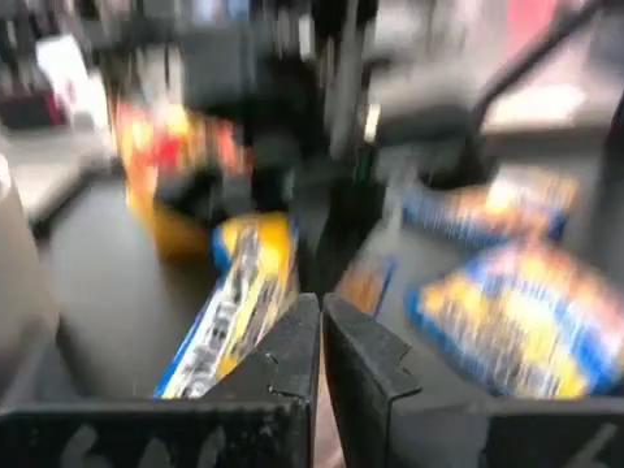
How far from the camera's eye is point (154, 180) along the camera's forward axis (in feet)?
1.288

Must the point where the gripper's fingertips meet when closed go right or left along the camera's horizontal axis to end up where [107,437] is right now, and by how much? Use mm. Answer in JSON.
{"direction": "left", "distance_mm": 20}

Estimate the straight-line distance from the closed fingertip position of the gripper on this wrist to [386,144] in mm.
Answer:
110

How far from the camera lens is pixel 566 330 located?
0.268m

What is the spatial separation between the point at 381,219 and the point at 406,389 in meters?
0.165

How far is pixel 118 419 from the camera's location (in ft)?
0.111

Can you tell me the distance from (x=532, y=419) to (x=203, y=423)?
0.028 m

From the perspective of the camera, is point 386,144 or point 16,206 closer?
point 386,144

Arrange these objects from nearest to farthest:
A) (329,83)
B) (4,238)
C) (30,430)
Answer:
(30,430), (329,83), (4,238)

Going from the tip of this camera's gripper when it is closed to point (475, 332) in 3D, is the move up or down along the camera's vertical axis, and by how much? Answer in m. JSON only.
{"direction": "down", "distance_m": 0.046}

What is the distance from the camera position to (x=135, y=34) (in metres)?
0.885

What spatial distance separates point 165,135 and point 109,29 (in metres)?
0.707

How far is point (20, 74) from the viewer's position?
12.286ft

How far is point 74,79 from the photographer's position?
326.9cm

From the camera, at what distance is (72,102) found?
3.377 metres

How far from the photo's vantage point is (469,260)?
376 mm

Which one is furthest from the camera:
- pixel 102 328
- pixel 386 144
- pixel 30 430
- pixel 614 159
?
pixel 614 159

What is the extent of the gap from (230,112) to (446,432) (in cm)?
18.7

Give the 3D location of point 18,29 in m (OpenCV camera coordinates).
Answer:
(-2.583, -1.807, 3.514)

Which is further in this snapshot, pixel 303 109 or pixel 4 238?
pixel 4 238

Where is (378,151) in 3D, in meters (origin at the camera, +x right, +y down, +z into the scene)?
(0.031, -0.039, 0.202)

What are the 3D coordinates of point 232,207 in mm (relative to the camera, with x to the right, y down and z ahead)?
(-44, -14, 226)

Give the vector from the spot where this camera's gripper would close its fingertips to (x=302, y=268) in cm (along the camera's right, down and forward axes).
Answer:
(-0.7, -0.4, 8.4)

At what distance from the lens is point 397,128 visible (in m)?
0.187

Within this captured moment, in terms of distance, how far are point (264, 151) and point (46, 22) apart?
4343 millimetres

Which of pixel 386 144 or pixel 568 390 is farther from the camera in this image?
pixel 568 390

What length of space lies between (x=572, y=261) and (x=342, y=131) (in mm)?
261
